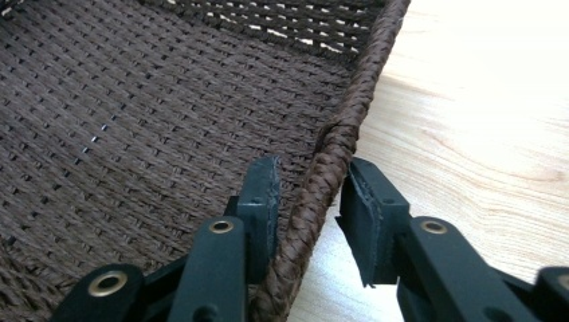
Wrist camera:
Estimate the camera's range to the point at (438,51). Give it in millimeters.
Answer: Around 266 millimeters
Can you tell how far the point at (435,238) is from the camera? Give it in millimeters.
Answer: Around 65 millimeters
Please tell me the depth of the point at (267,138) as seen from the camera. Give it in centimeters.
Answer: Around 20.1 centimeters
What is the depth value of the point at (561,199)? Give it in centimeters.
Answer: Around 19.7 centimeters
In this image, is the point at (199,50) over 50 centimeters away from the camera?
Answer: Nope
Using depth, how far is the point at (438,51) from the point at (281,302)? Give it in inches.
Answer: Around 10.9 inches
